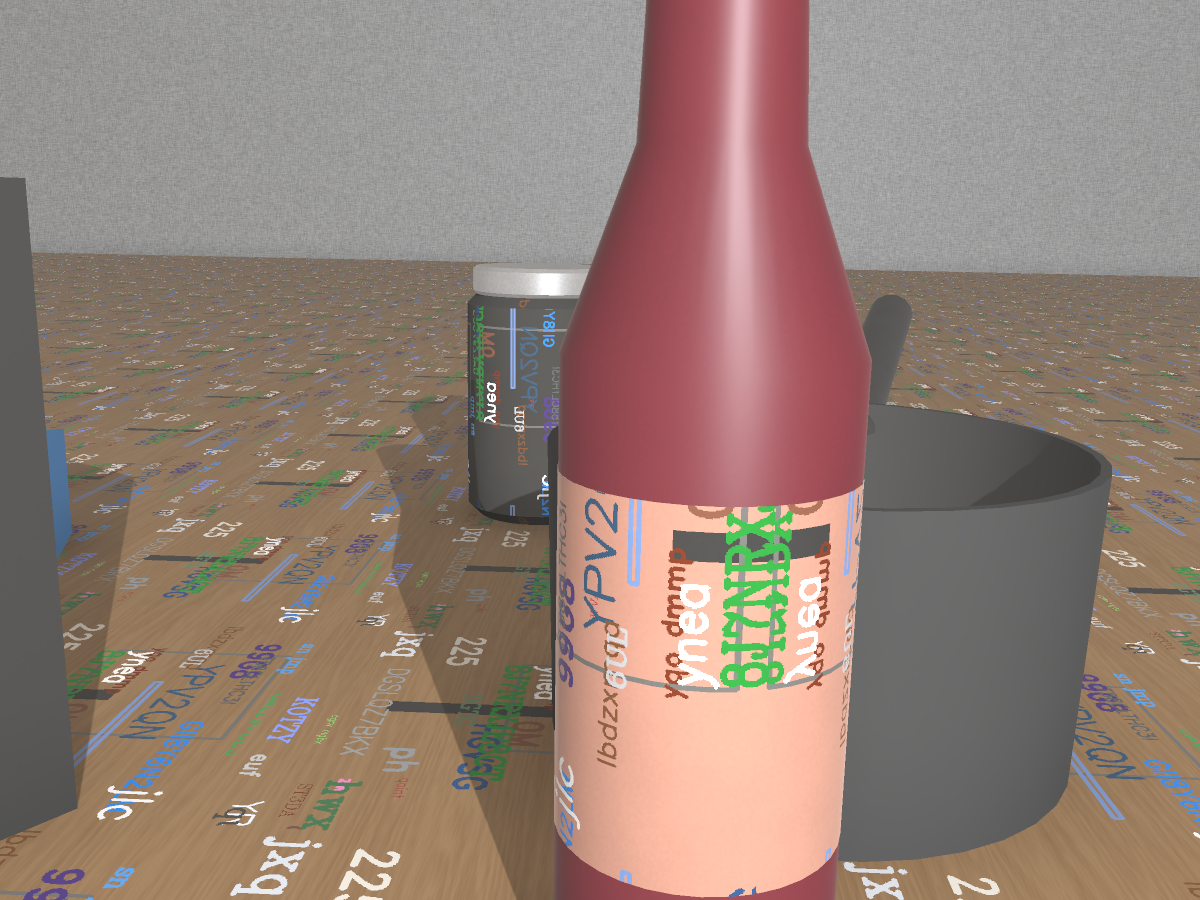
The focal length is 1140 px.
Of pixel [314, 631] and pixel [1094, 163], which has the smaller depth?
Pixel [314, 631].
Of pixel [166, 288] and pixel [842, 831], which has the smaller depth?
Pixel [842, 831].
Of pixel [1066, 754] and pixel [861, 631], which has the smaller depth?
Pixel [861, 631].
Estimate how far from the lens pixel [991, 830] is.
30.5 centimeters.
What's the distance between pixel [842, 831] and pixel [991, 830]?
4.3 centimeters.
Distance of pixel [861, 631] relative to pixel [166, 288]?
219.7 centimeters.
